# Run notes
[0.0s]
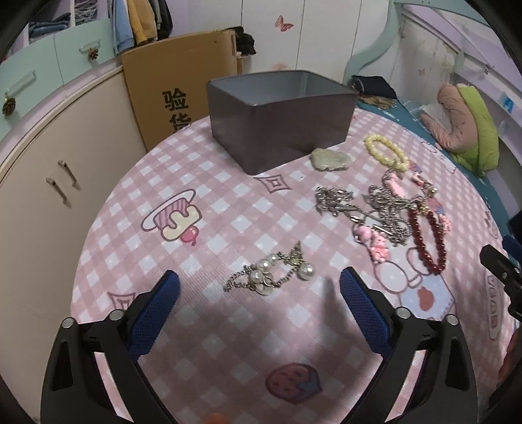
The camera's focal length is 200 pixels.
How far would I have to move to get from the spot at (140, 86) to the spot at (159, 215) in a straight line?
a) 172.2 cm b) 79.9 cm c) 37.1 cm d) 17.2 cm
b)

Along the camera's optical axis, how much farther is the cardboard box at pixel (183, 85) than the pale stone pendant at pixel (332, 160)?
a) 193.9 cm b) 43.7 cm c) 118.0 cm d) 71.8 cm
b)

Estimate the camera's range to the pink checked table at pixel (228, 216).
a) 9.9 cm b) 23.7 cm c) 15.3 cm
c)

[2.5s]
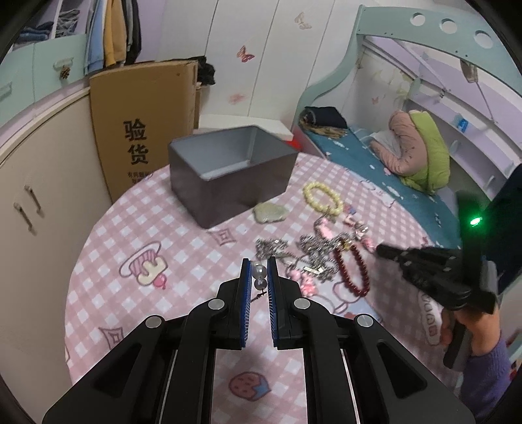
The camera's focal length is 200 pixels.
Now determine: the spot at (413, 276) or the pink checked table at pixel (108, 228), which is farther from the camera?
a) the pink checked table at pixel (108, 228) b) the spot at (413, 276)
a)

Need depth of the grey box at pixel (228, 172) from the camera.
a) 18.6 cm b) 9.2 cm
a)

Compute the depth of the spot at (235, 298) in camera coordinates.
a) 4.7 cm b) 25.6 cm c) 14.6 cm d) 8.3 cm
d)

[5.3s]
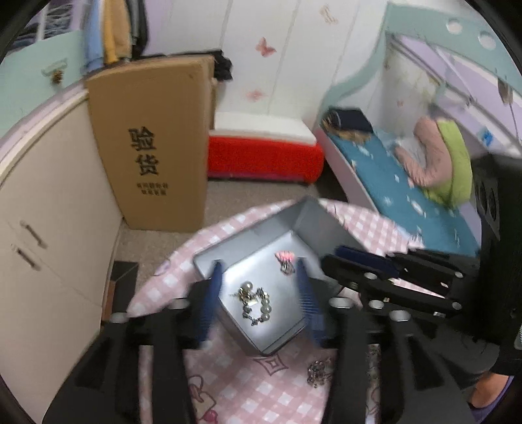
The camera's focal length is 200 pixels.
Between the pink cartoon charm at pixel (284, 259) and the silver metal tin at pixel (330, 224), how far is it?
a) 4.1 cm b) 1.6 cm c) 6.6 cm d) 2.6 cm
c)

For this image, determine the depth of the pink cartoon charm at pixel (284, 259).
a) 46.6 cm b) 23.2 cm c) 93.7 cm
b)

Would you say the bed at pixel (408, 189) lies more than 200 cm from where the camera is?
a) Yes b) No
b)

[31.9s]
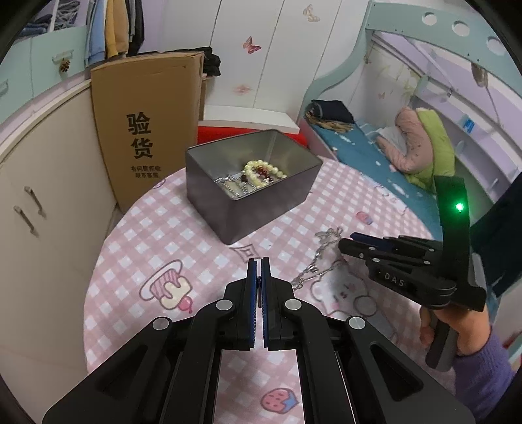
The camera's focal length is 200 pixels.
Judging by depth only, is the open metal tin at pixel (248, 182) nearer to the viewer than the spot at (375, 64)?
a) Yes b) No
a)

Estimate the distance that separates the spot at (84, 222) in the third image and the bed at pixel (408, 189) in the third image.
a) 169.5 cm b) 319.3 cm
a)

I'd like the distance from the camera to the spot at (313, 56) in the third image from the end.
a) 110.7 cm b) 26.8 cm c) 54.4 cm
a)

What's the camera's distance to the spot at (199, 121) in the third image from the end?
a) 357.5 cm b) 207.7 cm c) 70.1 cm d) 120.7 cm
d)

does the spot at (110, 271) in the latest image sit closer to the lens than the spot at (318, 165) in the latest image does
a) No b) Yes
b)

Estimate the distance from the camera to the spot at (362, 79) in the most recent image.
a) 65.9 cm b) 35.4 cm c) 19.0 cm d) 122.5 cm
d)

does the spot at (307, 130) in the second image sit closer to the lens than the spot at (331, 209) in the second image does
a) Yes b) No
b)

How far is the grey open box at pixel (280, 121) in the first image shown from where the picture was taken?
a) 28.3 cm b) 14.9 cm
b)

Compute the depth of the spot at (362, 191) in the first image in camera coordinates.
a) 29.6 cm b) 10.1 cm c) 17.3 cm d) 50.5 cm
c)

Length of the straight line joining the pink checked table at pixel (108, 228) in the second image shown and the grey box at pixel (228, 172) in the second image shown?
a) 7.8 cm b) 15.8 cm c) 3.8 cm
b)

